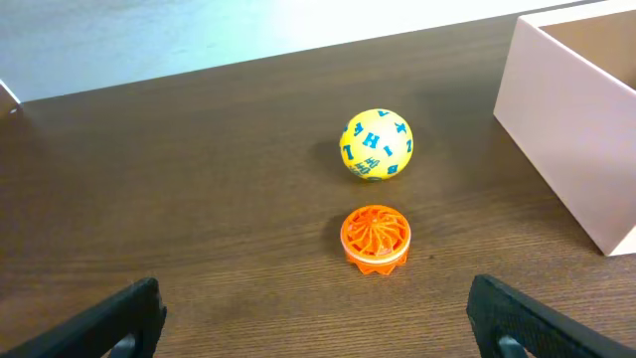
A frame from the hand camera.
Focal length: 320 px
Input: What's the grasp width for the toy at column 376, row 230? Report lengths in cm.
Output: 5.1 cm wide.
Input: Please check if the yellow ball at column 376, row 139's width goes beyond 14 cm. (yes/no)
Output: no
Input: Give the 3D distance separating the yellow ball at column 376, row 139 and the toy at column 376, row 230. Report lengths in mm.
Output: Looks like 76 mm.
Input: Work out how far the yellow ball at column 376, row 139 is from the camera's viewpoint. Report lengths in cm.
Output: 26.8 cm, roughly.
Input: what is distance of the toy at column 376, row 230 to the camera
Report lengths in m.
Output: 0.242 m from the camera.
